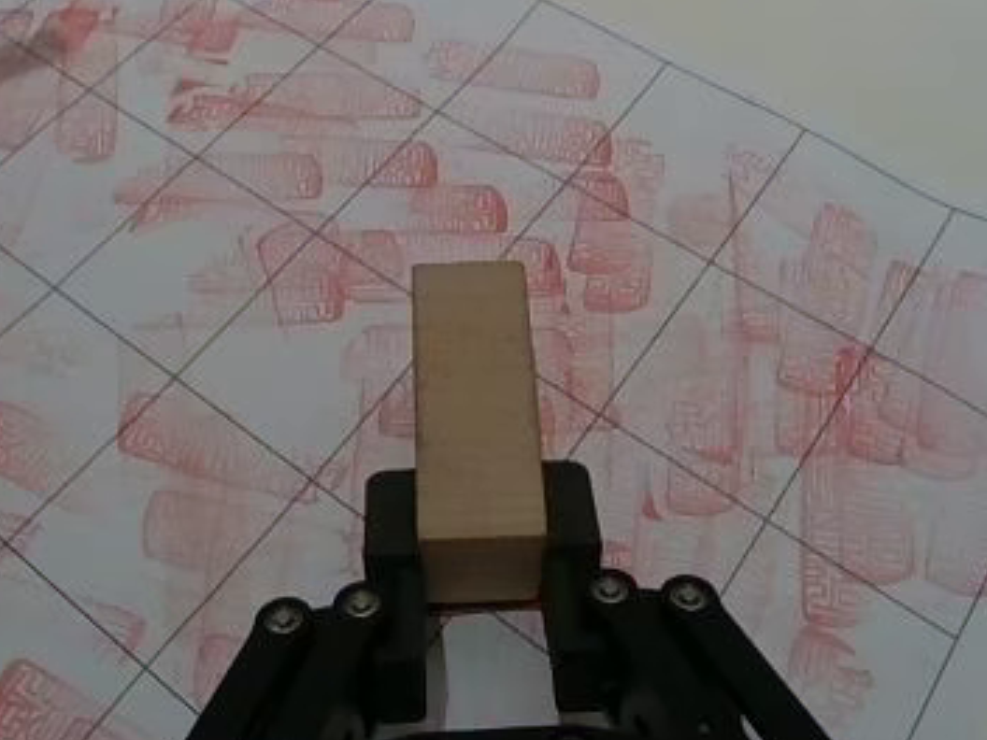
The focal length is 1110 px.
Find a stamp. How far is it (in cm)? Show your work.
Pixel: (480, 433)
Edge pixels: (476, 262), (482, 606)
Apparent size = √((482 - 476)² + (606 - 262)²) = 344 px
Physical size ≈ 5.4 cm
Distance = focal length × physical size / apparent size = 1110 × 5.4 / 344 = 17.4 cm
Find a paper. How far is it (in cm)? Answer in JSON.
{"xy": [63, 253], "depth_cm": 22.1}
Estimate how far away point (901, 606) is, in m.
0.180
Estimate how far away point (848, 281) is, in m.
0.212
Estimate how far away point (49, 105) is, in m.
0.241
